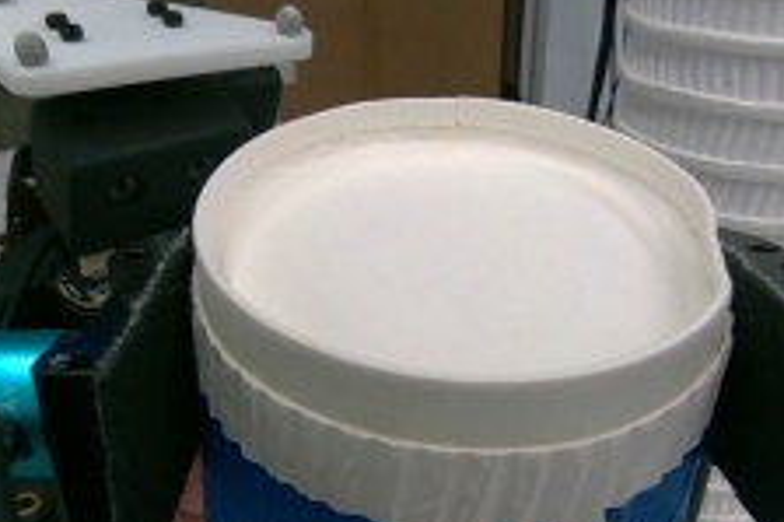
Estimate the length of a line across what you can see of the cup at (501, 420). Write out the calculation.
Physical size ≈ 5.2 cm
Edge pixels: (208, 420), (705, 420)
Apparent size = 705 - 208 = 497 px
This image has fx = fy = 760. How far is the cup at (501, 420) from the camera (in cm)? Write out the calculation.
Distance = focal length × physical size / apparent size = 760 × 5.2 / 497 = 8.0 cm
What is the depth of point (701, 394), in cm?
7.8
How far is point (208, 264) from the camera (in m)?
0.08
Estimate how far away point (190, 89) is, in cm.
16.8
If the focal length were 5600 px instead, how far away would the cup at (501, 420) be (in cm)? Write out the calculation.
Distance = focal length × physical size / apparent size = 5600 × 5.2 / 497 = 58.6 cm
